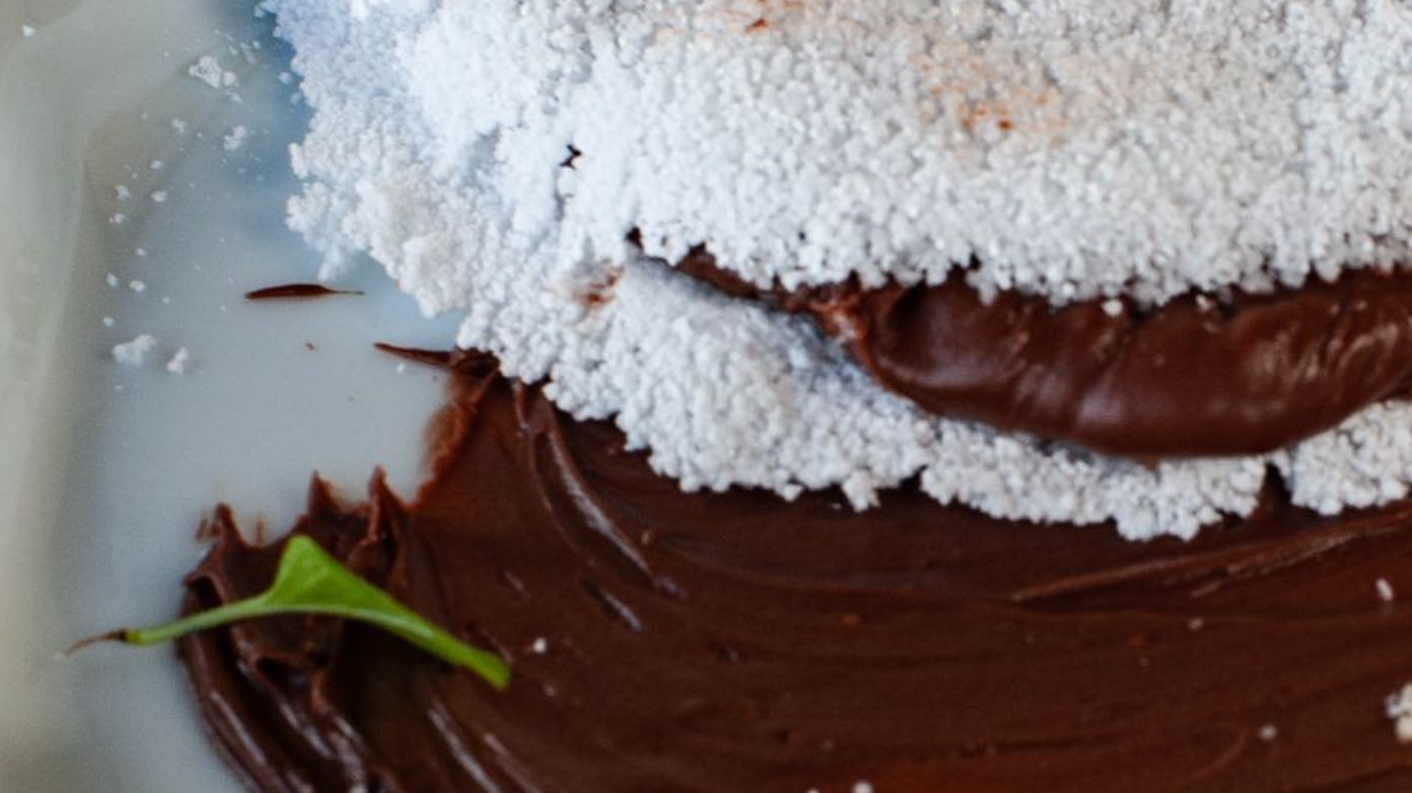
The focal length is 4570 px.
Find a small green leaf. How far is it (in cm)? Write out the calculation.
Position in the image: (327, 595)
Edge pixels: (92, 629), (505, 661)
Size in the image = sqrt((505 - 92)**2 + (661 - 629)**2) = 414 px
Physical size ~ 3.4 cm
Depth = focal length * physical size / size in the image = 4570 * 3.4 / 414 = 37.5 cm
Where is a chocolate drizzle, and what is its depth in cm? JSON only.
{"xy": [1147, 656], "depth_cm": 38.2}
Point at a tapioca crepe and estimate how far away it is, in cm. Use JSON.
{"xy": [1159, 30], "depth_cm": 38.9}
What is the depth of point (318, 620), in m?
0.384
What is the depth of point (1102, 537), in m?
0.389
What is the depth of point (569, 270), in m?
0.394
